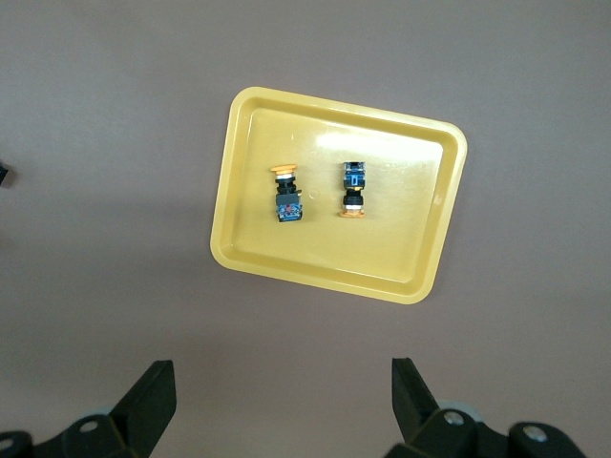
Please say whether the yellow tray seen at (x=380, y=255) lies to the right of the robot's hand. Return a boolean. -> True
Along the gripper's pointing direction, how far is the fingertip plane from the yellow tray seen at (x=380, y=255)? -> About 397 millimetres, forward only.
